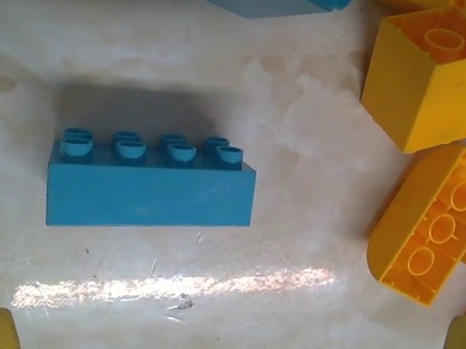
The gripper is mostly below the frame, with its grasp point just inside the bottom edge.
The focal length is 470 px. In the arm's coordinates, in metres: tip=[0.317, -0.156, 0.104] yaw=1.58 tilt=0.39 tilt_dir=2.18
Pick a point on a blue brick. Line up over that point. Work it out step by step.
Blue brick: pixel (122, 182)
Going straight down, the gripper lands at: (171, 230)
Offset right in the image ≈ -0.014 m
Offset up in the image ≈ 0.016 m
Image right, in the arm's axes = (cos(yaw), sin(yaw)) = (cos(1.58), sin(1.58)) = (-0.009, 1.000)
Image up, in the arm's axes = (-sin(yaw), cos(yaw)) = (-1.000, -0.009)
Move = offset right * image right + offset up * image up = -0.014 * (-0.009, 1.000) + 0.016 * (-1.000, -0.009) = (-0.016, -0.014) m
Target = tip + move = (0.317, -0.156) + (-0.016, -0.014) = (0.301, -0.170) m
Distance to move = sqrt((-0.016)^2 + (-0.014)^2) = 0.021 m
Lined up before the move (within 0.02 m)? 0.021 >= 0.02, so no
